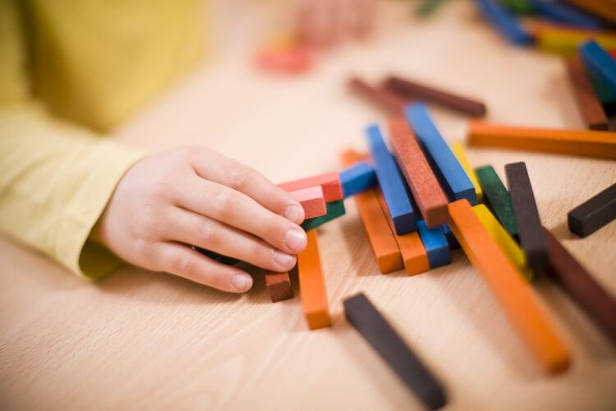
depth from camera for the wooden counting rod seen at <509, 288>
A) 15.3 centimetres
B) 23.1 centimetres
B
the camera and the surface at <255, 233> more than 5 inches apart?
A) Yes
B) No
A
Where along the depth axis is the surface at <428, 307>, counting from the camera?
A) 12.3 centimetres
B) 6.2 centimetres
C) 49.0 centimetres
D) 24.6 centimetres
D
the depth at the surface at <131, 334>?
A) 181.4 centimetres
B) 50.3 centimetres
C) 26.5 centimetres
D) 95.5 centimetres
C
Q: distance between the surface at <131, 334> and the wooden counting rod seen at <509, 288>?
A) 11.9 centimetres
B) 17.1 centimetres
B
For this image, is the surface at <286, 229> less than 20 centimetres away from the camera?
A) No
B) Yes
A
